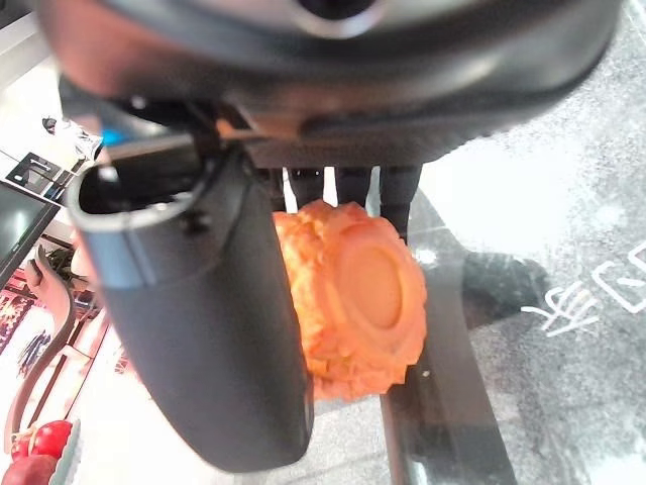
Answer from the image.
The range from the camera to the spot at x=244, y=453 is 7 cm.
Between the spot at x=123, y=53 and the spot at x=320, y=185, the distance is 9 cm.
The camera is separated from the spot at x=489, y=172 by 17 cm.
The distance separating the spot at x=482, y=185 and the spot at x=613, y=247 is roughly 7 cm.
